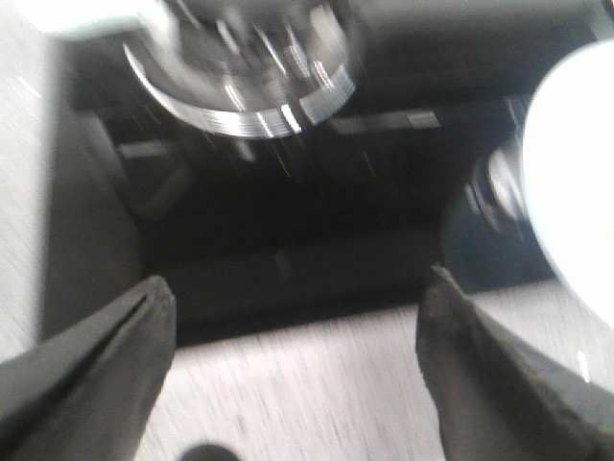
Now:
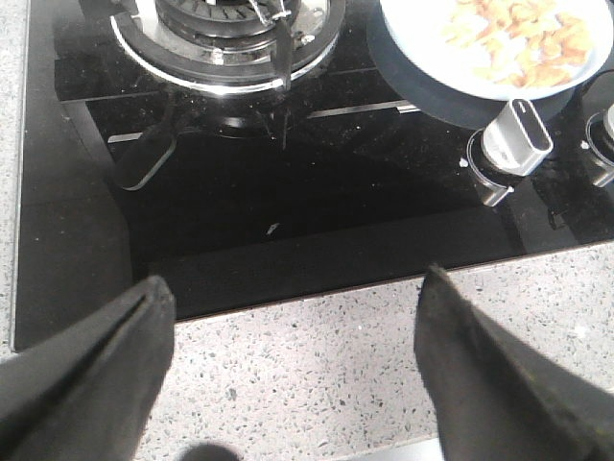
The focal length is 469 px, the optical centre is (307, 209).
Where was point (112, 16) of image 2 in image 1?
[125, 43]
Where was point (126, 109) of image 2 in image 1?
[139, 134]
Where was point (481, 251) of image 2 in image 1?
[485, 279]
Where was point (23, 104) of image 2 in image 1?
[40, 129]
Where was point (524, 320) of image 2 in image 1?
hidden
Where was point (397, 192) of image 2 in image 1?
[403, 219]
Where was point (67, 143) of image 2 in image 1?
[82, 168]
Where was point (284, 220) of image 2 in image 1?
[291, 244]
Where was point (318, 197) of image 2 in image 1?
[324, 223]
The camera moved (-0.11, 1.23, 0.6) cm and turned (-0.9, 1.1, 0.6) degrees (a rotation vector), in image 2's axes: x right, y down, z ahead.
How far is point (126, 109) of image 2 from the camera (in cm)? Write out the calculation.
In image 1: (139, 134)
Lens distortion: small
With the camera's turn undone = (139, 134) rotated by (0.9, -1.1, -0.6) degrees = (127, 128)
Disparity in y = 128 - 109 = 19 px
Pixels from centre = 128 - 209 = -81 px
Depth = (focal length * move down - pixels from centre * move ahead) / disparity = (469 * 1.23 - (-81) * 0.6) / 19 = (576.87 - (-48.6)) / 19 = 625.47 / 19 = 32.9 cm
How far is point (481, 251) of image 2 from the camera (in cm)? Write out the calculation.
In image 1: (485, 279)
Lens distortion: small
With the camera's turn undone = (485, 279) rotated by (0.9, -1.1, -0.6) degrees = (475, 269)
Disparity in y = 269 - 251 = 18 px
Pixels from centre = 269 - 209 = 60 px
Depth = (focal length * move down - pixels from centre * move ahead) / disparity = (469 * 1.23 - 60 * 0.6) / 18 = (576.87 - 36) / 18 = 540.87 / 18 = 30.0 cm
